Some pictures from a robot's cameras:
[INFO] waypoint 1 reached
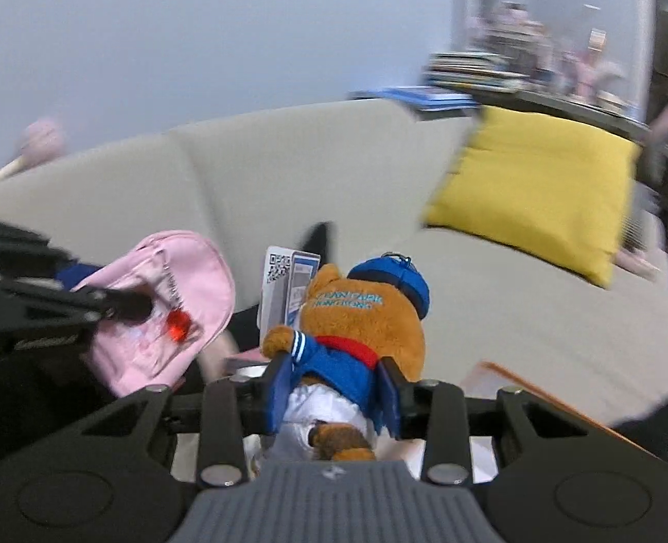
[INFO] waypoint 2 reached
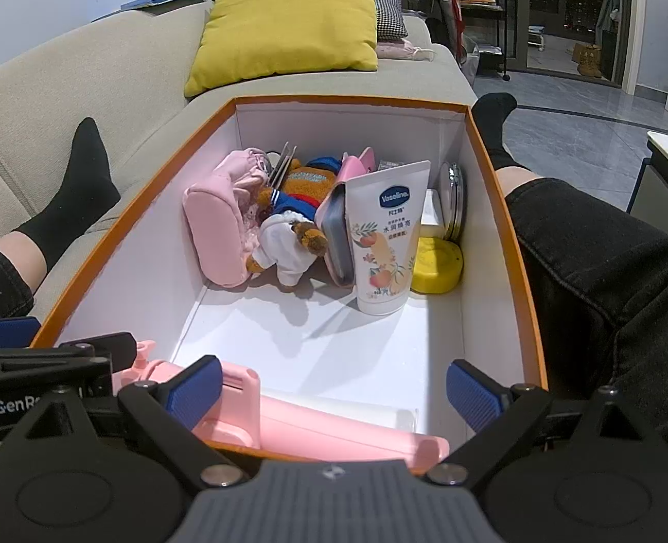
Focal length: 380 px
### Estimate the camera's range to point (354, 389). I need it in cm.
About 25.9 cm

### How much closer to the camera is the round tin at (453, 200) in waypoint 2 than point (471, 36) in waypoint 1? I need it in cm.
92.5 cm

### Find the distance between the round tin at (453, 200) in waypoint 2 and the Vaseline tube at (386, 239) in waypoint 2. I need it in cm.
About 8.9 cm

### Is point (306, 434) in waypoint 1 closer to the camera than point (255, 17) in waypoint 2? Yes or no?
Yes

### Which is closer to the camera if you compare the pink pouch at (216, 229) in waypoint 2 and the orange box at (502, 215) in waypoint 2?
The orange box

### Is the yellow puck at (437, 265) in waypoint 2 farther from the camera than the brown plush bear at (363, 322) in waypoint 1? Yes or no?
Yes

